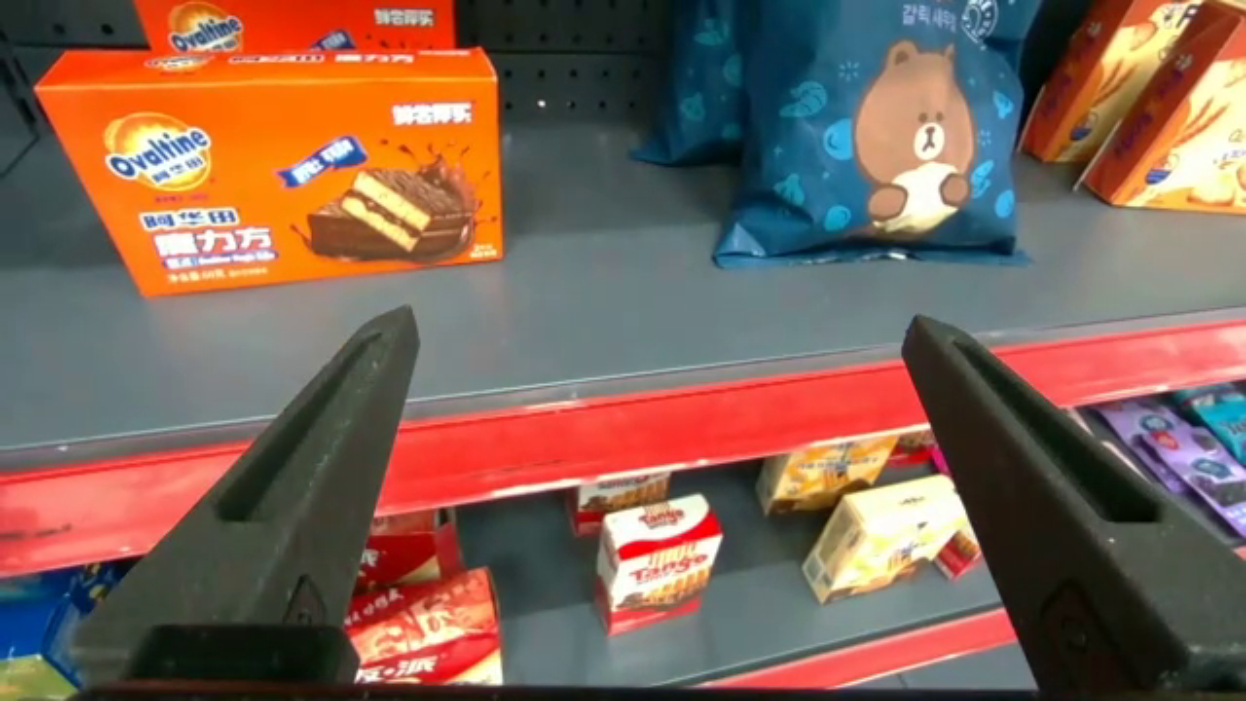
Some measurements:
Question: Does the closed orange wafer box located at [271, 166] fit in 5 cm of space side to side? Write 1 for yes and 0 for no.
Answer: 0

